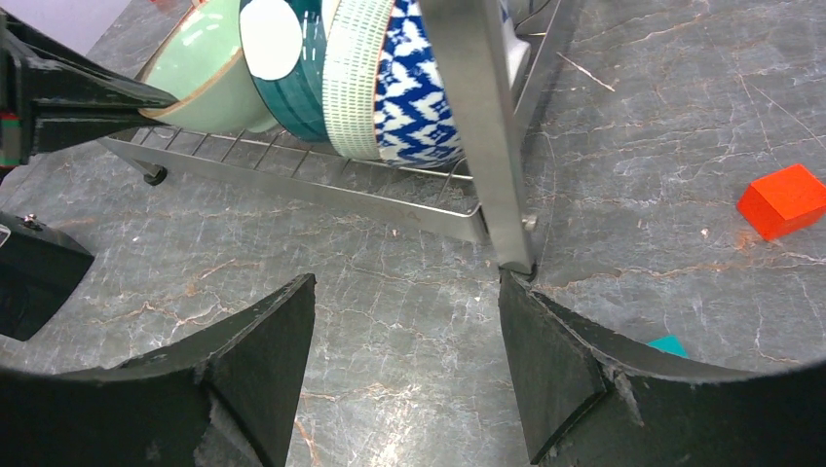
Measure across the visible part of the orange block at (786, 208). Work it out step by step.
True span ≈ 3.1 cm
Edges: (772, 173), (795, 230)
Span in the image = √((795 − 772)² + (230 − 173)²) = 61 px
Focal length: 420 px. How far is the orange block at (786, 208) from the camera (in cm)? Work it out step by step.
Depth = focal length × true span ÷ span in the image = 420 × 3.1 ÷ 61 = 21.3 cm
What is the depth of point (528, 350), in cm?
11.2
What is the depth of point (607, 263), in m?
0.24
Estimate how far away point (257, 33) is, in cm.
22.3
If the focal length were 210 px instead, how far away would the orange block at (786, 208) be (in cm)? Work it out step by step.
Depth = focal length × true span ÷ span in the image = 210 × 3.1 ÷ 61 = 10.7 cm
